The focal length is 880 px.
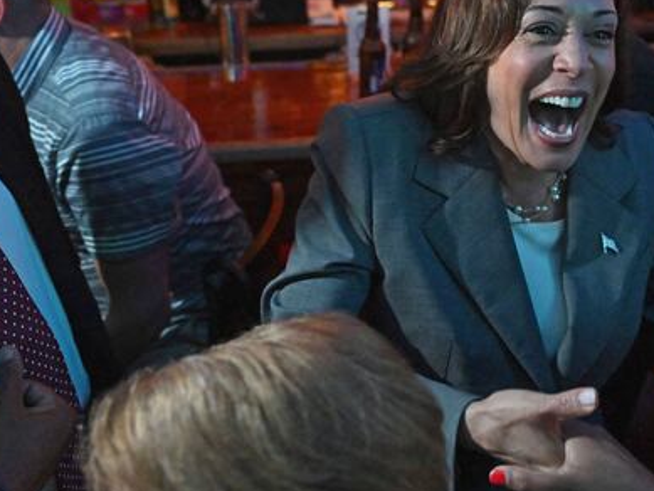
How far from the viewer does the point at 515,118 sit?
1575 mm

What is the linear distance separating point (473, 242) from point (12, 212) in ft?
2.58

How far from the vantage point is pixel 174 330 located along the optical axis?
2.54 meters

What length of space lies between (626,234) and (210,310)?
1.19 meters

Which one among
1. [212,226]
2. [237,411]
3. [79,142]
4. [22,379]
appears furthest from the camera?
[212,226]

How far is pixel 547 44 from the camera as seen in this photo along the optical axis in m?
1.52

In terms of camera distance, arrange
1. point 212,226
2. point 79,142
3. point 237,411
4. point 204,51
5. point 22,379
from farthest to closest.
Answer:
point 204,51, point 212,226, point 79,142, point 22,379, point 237,411

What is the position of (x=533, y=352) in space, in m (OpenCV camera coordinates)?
(0.37, 0.19, 1.57)

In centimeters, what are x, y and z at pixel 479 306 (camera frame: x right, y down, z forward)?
(27, 11, 156)

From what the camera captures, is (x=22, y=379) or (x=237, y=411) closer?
(x=237, y=411)

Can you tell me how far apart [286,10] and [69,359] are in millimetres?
3307

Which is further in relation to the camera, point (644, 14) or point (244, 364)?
point (644, 14)

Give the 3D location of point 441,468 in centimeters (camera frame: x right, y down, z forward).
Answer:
(11, 21, 86)

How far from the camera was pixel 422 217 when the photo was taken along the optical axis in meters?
1.57

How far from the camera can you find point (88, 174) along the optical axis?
209cm

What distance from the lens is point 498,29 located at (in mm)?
1523

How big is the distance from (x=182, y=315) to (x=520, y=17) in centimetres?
140

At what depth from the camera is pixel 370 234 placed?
1.57 meters

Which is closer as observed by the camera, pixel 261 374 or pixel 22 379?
pixel 261 374

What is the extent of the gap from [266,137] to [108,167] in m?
1.05

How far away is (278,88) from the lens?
3564 millimetres

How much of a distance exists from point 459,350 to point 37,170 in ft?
2.73

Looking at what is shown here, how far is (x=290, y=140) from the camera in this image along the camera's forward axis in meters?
3.04
